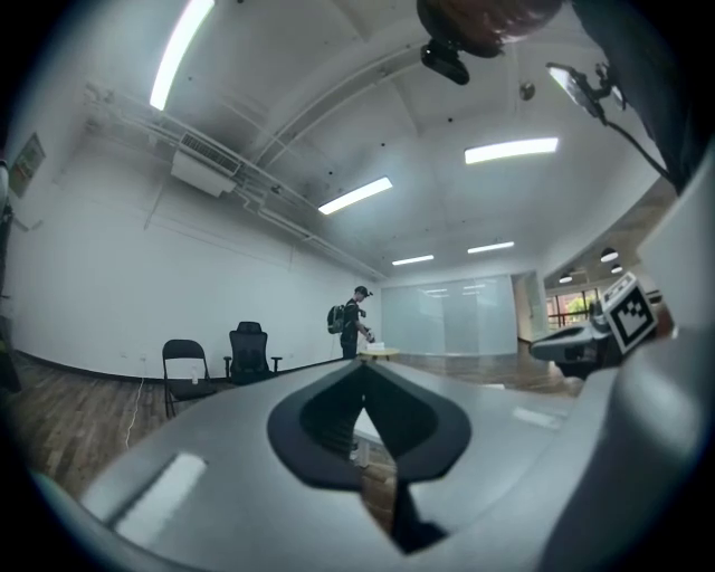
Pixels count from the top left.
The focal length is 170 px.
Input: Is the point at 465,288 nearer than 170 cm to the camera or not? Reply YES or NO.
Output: NO
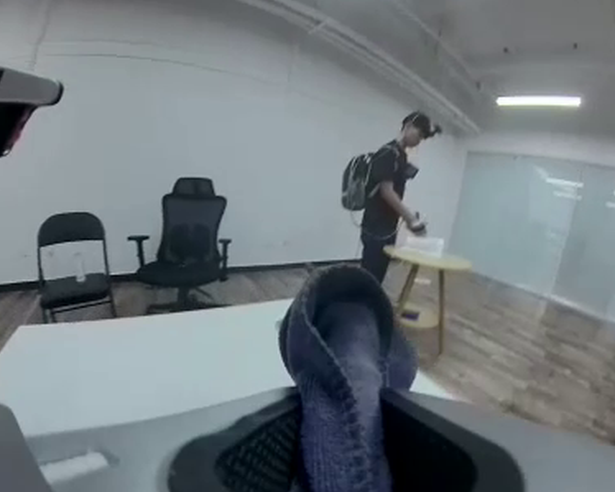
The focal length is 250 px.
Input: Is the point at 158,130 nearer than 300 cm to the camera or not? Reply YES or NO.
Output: YES
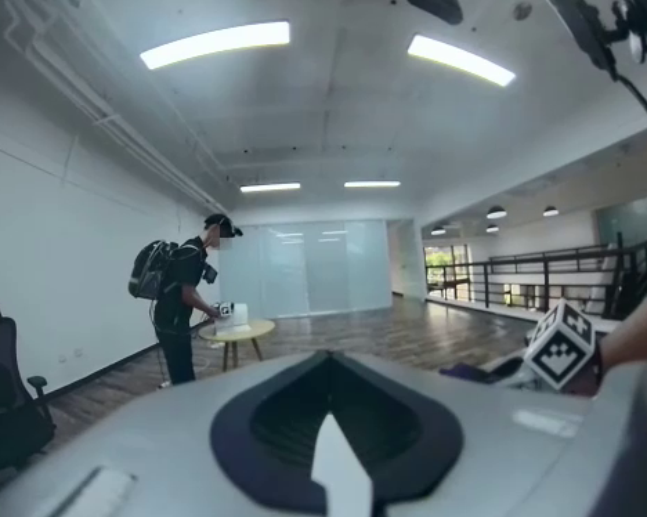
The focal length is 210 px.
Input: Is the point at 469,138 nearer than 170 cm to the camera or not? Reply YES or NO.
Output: NO
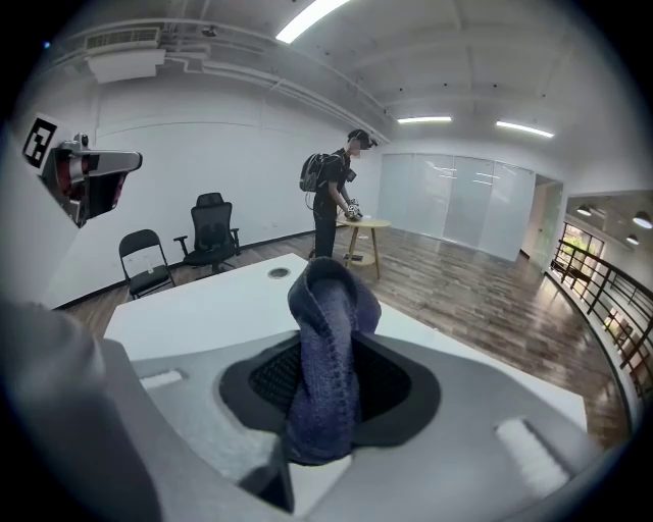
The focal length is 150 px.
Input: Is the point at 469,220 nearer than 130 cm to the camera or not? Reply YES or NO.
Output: NO
